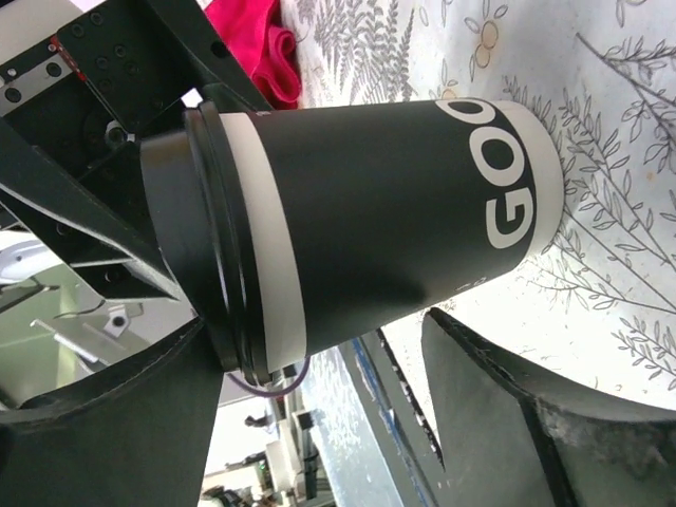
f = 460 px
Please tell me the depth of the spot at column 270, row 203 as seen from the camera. About 10.8 cm
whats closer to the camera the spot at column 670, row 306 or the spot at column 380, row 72 The spot at column 670, row 306
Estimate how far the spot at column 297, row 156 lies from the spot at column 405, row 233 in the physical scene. About 3.5 cm
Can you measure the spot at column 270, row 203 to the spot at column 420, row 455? About 28.7 cm
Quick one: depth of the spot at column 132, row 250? About 16.8 cm
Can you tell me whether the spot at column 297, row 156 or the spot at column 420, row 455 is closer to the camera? The spot at column 297, row 156
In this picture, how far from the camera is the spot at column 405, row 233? About 12.2 cm
